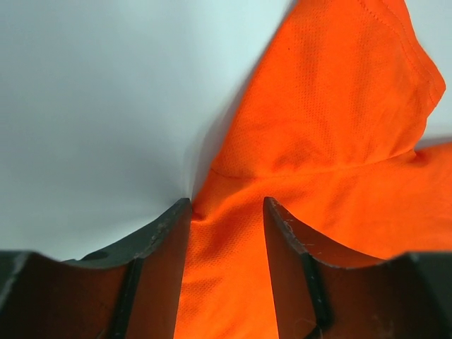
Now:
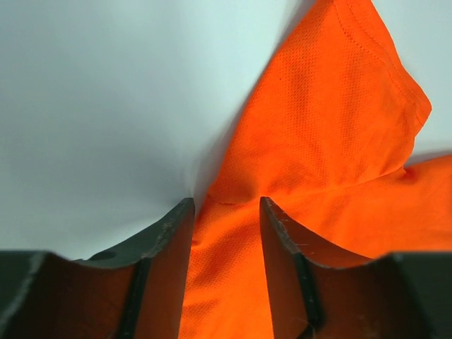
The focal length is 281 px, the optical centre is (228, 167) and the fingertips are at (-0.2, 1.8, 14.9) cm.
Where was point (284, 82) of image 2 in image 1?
[292, 52]
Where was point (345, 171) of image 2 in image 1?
[354, 150]
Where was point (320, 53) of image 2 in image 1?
[331, 21]
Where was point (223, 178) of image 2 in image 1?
[228, 150]
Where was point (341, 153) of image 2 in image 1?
[350, 131]
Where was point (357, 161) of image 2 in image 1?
[367, 140]
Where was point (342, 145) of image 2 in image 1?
[351, 123]
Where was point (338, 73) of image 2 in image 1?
[349, 44]
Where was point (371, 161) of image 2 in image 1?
[381, 140]
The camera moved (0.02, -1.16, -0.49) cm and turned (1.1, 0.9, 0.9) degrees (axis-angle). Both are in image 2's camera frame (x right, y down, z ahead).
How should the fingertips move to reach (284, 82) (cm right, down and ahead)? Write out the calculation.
Same point in image 1: (292, 52)
Lens distortion: small
With the camera's turn undone = (292, 52) rotated by (-1.1, -0.9, -0.9) degrees = (285, 58)
Disparity in y = 58 - 82 = -24 px
Pixels from centre = 58 - 167 = -109 px
Depth = (focal length * move down - pixels from centre * move ahead) / disparity = (281 * (-1.16) - (-109) * (-0.49)) / (-24) = (-325.96 - 53.41) / (-24) = -379.37 / (-24) = 15.8 cm
Right of the camera = (x - centre x) * depth / focal length = (284 - 228) * 15.8 / 281 = 3.1 cm
Down from the camera = (y - centre y) * depth / focal length = (82 - 167) * 15.8 / 281 = -4.8 cm
Offset = (right, down, depth) - fingertips = (3.1, -4.8, 15.8) - (-0.2, 1.8, 14.9) = (3.3, -6.6, 0.9) cm
Between the fingers? no
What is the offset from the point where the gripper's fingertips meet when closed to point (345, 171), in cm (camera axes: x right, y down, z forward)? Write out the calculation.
Same point in image 1: (354, 150)
Lens distortion: small
With the camera's turn undone = (354, 150) rotated by (-1.1, -0.9, -0.9) degrees = (348, 154)
Disparity in y = 154 - 171 = -17 px
Pixels from centre = 154 - 167 = -13 px
Depth = (focal length * move down - pixels from centre * move ahead) / disparity = (281 * (-1.16) - (-13) * (-0.49)) / (-17) = (-325.96 - 6.37) / (-17) = -332.33 / (-17) = 19.5 cm
Right of the camera = (x - centre x) * depth / focal length = (345 - 228) * 19.5 / 281 = 8.1 cm
Down from the camera = (y - centre y) * depth / focal length = (171 - 167) * 19.5 / 281 = 0.3 cm
Offset = (right, down, depth) - fingertips = (8.1, 0.3, 19.5) - (-0.2, 1.8, 14.9) = (8.3, -1.5, 4.6) cm
Between the fingers? no
